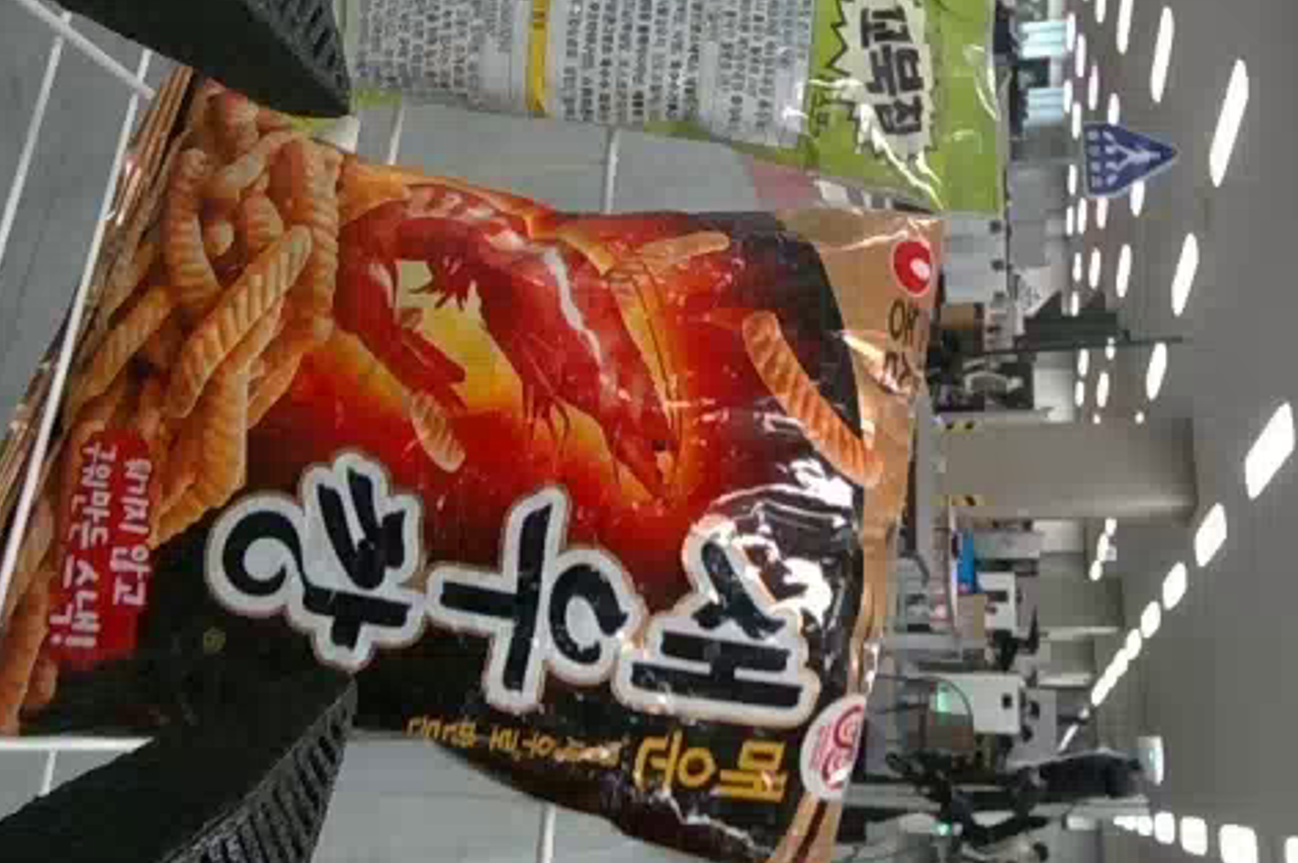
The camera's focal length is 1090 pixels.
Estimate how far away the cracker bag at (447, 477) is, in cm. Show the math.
Actual span ≈ 19.9 cm
Edge pixels: (63, 405), (890, 561)
Span in pixels = √((890 − 63)² + (561 − 405)²) = 842 px
Depth = focal length × actual span ÷ span in pixels = 1090 × 19.9 ÷ 842 = 25.8 cm
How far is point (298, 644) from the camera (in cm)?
23.1
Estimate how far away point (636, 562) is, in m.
0.243
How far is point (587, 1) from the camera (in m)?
0.301
